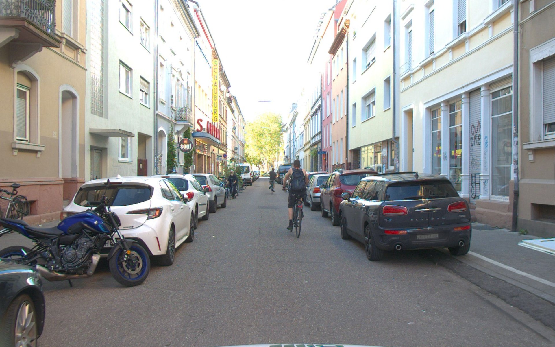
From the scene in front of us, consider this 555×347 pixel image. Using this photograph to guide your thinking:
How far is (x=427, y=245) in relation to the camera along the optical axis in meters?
7.71

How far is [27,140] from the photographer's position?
12.1m

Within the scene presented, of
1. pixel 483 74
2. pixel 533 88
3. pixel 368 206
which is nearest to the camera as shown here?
pixel 368 206

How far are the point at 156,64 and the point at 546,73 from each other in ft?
65.5

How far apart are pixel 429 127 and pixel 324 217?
207 inches

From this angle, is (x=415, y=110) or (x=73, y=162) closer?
(x=73, y=162)

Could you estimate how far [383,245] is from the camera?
26.0ft

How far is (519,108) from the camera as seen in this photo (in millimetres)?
10819

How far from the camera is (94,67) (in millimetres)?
16728

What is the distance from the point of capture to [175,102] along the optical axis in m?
30.9

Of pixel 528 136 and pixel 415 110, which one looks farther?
pixel 415 110

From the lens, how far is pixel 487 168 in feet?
41.9

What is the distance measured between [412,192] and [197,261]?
3873mm

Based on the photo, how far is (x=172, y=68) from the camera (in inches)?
1167

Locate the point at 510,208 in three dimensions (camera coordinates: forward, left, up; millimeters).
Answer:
(11241, -5510, -860)

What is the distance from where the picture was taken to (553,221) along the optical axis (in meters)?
9.54

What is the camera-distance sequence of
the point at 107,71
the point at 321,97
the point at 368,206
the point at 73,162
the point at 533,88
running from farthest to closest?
the point at 321,97 → the point at 107,71 → the point at 73,162 → the point at 533,88 → the point at 368,206

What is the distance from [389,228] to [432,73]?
1017 cm

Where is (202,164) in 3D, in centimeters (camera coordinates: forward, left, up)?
(4474, 759, 56)

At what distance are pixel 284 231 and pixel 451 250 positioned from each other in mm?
4576

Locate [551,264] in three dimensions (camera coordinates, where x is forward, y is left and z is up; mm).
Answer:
(7231, -4182, -1387)

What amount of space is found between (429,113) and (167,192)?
12.1m

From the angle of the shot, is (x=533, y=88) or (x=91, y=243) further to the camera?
(x=533, y=88)
